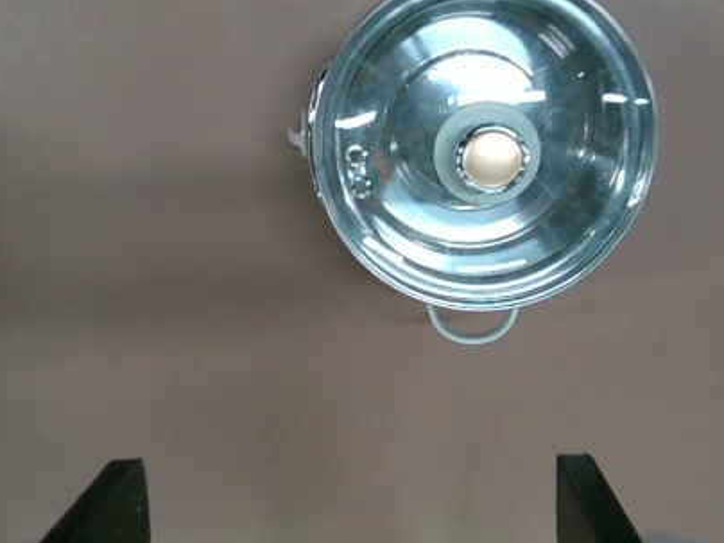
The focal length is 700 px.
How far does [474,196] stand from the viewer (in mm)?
451

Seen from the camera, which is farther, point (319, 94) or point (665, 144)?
point (665, 144)

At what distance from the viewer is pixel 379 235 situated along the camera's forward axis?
0.528 meters

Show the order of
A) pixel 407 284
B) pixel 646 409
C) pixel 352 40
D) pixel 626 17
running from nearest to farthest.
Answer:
pixel 352 40 < pixel 407 284 < pixel 626 17 < pixel 646 409

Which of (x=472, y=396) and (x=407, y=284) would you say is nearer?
(x=407, y=284)

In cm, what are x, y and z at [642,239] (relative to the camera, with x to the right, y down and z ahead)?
(25.3, -2.9, 61.4)

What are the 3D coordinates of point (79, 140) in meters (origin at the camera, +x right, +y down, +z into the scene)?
(-0.249, -0.116, 0.618)

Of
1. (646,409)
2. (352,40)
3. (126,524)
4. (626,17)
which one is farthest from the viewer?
(646,409)

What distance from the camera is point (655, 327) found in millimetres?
637

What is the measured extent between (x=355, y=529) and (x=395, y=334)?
0.214m

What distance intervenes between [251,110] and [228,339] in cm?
21.6

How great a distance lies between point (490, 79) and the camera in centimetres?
54.7

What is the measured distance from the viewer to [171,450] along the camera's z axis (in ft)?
2.308

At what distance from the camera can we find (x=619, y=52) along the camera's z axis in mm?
462

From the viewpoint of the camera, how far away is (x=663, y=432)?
0.668 m

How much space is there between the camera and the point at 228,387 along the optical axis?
680mm

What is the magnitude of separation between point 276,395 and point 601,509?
573 mm

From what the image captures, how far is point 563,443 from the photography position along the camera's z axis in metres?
0.678

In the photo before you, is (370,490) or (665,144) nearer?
(665,144)

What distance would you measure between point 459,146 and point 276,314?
28.4 centimetres

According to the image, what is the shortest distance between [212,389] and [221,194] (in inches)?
7.52

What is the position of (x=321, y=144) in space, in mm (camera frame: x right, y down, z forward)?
(-29, -93, 502)

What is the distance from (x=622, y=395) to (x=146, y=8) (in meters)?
0.556
